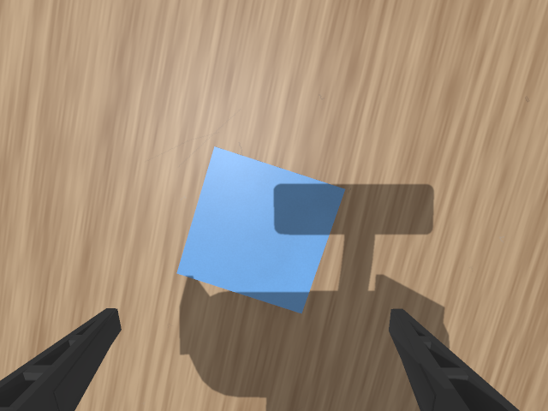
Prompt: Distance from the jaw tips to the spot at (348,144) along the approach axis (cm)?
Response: 7.3cm

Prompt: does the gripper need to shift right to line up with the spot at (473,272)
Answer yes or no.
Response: Yes

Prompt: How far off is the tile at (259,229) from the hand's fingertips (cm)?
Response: 6.1cm

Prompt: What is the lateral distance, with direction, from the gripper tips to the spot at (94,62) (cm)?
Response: Left 8.2cm

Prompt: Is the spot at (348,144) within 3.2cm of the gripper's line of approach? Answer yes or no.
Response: No

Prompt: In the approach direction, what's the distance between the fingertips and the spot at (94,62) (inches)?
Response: 3.2in

